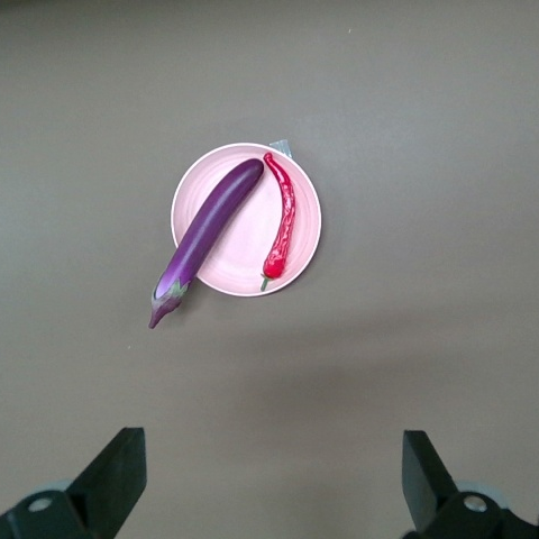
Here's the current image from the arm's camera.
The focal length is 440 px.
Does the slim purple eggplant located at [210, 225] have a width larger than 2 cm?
yes
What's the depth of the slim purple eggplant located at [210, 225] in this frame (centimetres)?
54.7 cm
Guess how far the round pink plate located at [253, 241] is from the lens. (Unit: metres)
0.584 m
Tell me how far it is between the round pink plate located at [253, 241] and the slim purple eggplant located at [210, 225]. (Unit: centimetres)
6.4 cm
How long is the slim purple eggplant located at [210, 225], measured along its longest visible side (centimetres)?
23.2 cm
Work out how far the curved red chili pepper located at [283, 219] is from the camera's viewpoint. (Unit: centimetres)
56.5 cm
